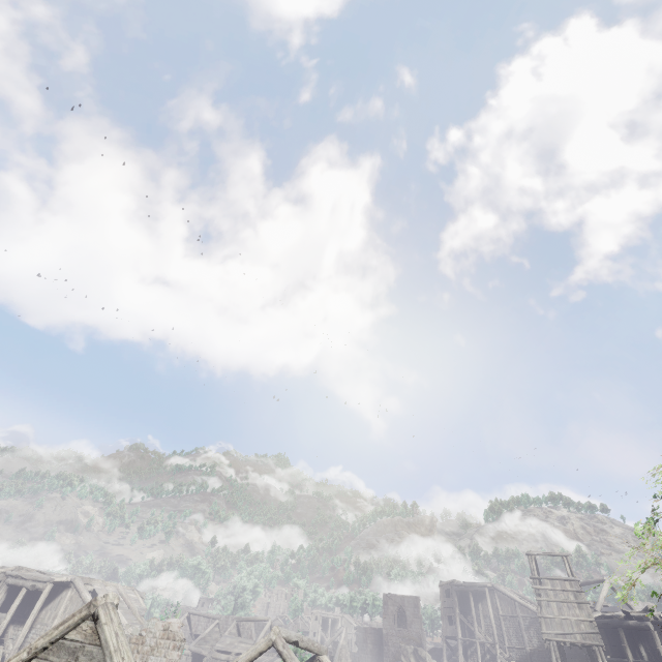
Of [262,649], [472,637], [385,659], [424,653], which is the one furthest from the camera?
[385,659]

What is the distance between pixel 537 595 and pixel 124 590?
3652 centimetres

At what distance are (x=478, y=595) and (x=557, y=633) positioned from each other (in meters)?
24.0

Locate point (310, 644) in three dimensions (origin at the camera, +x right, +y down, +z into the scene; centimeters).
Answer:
(-95, 1478, 1559)

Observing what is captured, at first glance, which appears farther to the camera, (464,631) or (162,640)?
(464,631)

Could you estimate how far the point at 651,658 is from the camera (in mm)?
26422

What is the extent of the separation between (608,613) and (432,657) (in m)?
32.4

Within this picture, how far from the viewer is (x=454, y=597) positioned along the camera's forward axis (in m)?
44.4

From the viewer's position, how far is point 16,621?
27.2 metres

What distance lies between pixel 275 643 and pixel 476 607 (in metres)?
44.4

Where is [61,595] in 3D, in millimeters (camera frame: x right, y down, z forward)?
(-22565, 22132, 27719)

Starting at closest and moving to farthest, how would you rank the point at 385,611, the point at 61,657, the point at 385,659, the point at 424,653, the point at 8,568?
the point at 61,657
the point at 8,568
the point at 424,653
the point at 385,659
the point at 385,611

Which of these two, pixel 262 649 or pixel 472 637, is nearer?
pixel 262 649

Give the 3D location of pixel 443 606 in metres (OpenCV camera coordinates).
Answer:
(15.22, 37.37, 44.88)

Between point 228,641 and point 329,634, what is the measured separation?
49.4 meters

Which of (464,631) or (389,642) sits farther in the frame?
(389,642)

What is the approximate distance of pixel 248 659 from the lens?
1334cm

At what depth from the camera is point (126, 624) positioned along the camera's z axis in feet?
89.1

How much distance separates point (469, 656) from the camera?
136 feet

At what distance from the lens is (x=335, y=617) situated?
247 ft

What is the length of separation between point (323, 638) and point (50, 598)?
230 feet

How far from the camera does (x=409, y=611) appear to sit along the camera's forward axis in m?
54.0

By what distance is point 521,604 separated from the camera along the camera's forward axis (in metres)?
40.9
